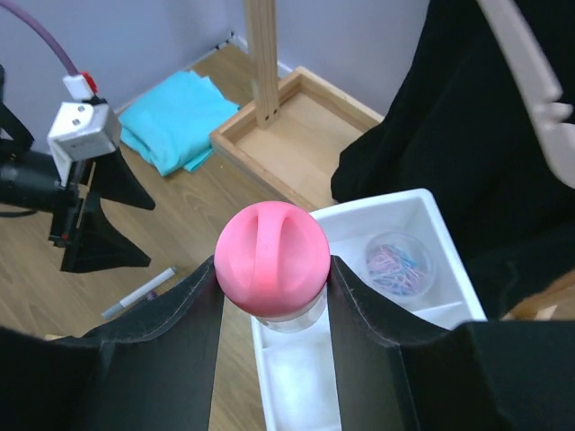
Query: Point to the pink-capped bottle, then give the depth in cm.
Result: (271, 260), 11 cm
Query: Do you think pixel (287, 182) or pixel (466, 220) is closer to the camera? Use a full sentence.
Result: Of the two, pixel (287, 182) and pixel (466, 220), the one nearest the camera is pixel (466, 220).
